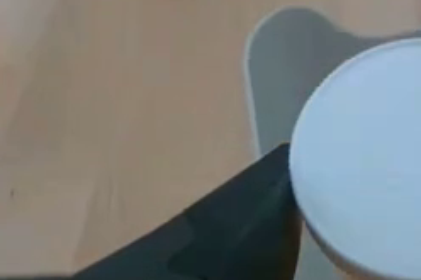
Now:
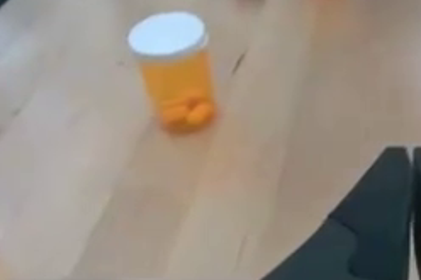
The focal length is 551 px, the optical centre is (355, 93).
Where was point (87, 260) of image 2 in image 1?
out of view
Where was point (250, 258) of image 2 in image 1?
out of view
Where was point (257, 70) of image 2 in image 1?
out of view
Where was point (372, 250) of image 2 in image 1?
on the gripper
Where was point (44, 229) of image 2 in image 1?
out of view
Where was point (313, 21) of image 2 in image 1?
out of view
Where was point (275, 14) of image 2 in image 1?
out of view
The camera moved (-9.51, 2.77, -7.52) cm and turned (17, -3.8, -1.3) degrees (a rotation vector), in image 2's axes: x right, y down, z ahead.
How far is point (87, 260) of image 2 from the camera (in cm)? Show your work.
In image 1: out of view, so can't triangulate
Depth by eye ≈ 28.0 cm
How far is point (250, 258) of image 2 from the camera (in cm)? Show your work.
In image 1: out of view, so can't triangulate
Depth by eye ≈ 28.1 cm
